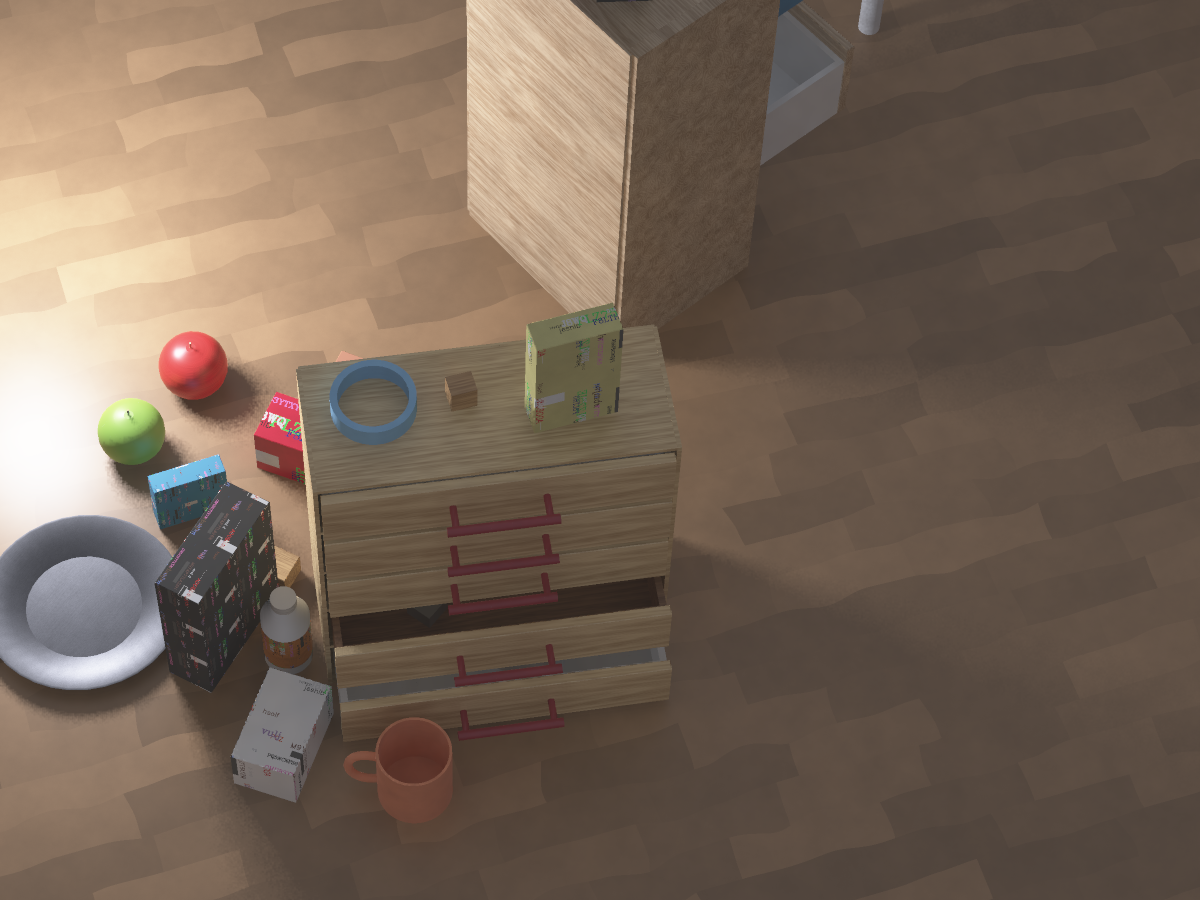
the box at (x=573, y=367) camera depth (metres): 3.35
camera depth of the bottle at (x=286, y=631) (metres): 3.67
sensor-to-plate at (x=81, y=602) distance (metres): 3.78
